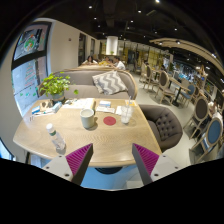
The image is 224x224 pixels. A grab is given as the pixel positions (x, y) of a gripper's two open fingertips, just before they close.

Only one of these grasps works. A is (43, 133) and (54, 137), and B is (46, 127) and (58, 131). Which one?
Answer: B

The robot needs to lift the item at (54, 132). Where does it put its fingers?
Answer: [[48, 135], [55, 126]]

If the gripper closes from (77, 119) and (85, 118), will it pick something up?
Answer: Yes

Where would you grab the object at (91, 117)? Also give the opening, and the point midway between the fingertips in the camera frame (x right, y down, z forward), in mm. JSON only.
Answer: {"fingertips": [[80, 118], [94, 117]], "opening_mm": 90, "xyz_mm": [-151, 38, 519]}

